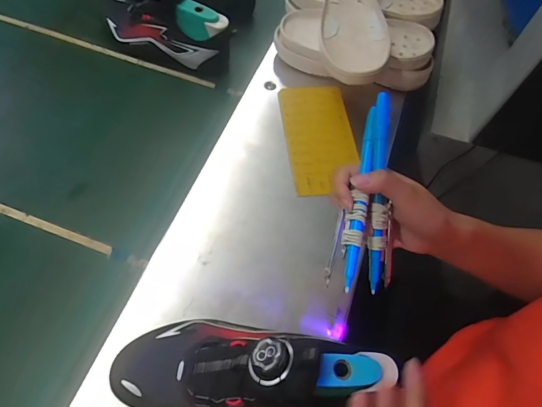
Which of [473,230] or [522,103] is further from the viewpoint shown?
[522,103]

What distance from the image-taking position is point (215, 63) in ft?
1.94

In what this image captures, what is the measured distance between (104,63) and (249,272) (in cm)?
43.7

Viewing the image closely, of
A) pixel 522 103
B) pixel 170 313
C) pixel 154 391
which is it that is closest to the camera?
pixel 154 391

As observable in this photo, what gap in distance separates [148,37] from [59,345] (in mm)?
469

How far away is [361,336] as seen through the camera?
539 mm

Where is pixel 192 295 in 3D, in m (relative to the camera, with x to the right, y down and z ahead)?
(-0.089, 0.104, 0.422)

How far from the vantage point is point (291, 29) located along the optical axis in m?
0.57

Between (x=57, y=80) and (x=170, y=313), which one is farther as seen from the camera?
(x=57, y=80)

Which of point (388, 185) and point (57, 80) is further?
point (57, 80)

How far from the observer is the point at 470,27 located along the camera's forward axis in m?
0.73

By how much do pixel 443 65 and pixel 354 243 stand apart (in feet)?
1.77

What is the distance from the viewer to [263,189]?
1.608 feet

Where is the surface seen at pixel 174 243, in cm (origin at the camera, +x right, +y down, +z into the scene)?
(-11.5, 4.8, 44.4)

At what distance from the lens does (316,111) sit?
1.809ft

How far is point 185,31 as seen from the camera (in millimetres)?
573

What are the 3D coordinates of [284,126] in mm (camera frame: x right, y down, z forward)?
(19, -113, 544)

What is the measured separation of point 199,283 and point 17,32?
1.822ft

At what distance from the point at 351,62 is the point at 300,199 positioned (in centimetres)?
19.9

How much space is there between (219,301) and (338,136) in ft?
0.92

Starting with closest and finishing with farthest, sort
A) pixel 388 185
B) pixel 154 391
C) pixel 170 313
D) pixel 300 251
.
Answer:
pixel 388 185 < pixel 154 391 < pixel 170 313 < pixel 300 251

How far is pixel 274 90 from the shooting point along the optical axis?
56.9 centimetres

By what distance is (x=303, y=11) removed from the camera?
0.59 m
